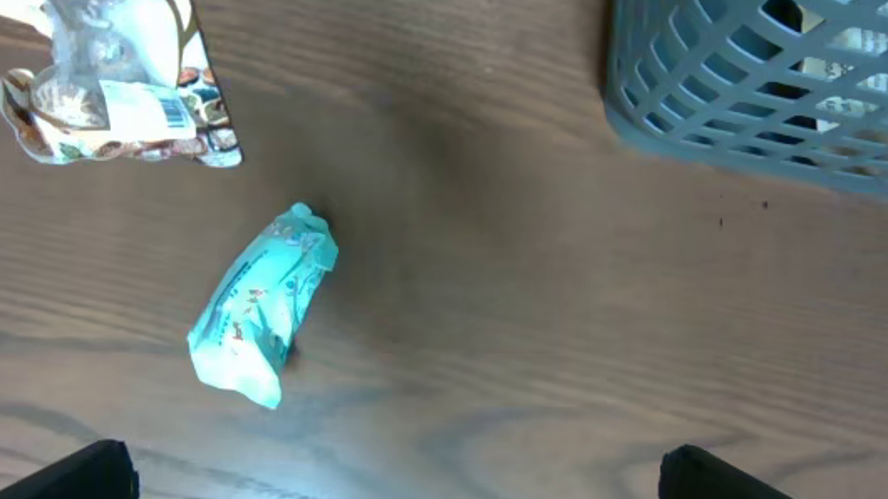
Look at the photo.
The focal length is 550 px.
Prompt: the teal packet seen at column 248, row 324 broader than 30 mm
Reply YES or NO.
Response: YES.

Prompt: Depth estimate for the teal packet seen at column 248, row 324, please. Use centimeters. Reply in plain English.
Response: In camera coordinates, the teal packet seen at column 248, row 324 has a depth of 29.1 cm.

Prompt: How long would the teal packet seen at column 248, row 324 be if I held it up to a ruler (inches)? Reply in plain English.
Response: At its longest, the teal packet seen at column 248, row 324 measures roughly 4.9 in.

